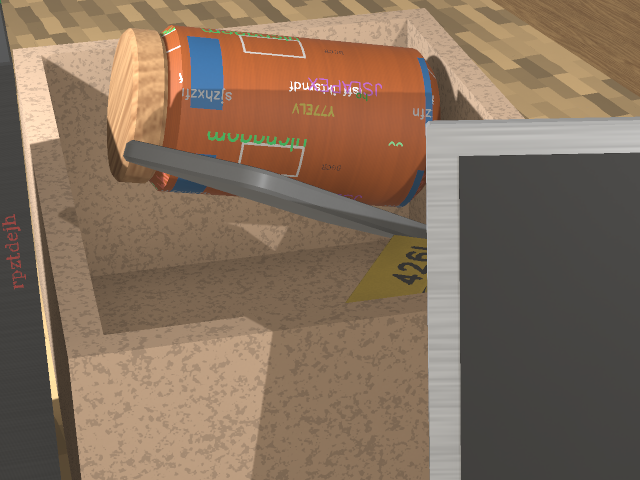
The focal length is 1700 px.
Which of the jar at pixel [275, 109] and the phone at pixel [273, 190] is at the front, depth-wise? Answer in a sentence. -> When the jar at pixel [275, 109] and the phone at pixel [273, 190] are compared by distance to the camera, the closer is the phone.
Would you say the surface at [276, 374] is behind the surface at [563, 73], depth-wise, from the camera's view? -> no
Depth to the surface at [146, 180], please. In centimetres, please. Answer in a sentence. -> Relative to the camera, the surface at [146, 180] sits at a depth of 73.4 centimeters.
